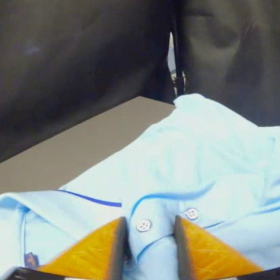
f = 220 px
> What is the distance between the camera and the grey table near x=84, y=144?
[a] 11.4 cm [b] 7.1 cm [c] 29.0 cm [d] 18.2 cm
c
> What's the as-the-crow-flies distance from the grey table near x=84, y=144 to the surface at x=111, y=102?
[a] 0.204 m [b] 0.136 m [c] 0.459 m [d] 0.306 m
b
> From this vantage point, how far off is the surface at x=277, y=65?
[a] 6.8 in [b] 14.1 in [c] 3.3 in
b
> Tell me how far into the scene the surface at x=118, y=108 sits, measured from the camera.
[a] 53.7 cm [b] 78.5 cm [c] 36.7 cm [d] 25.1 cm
c
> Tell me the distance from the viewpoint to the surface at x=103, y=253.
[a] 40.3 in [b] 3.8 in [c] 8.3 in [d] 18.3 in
b
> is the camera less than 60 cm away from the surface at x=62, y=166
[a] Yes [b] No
a
